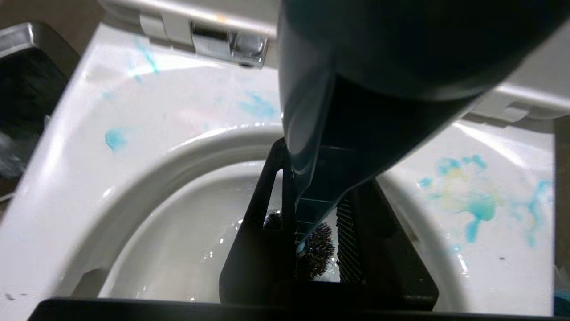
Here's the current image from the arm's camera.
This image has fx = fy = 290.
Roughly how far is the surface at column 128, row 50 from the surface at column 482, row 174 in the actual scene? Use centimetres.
I get 29.4cm.
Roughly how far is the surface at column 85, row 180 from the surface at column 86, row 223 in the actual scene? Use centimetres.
I get 2.9cm.
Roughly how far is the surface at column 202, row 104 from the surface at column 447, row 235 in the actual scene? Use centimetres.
I get 20.5cm.
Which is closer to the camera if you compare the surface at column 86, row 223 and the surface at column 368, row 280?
Closer: the surface at column 368, row 280
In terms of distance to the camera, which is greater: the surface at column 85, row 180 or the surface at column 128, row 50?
The surface at column 128, row 50, it's more distant.
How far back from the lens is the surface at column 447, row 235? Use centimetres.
Estimated at 20.6cm.
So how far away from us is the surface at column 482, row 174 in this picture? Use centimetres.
It's 22.1cm away.
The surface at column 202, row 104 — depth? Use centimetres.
About 21.6cm from the camera.
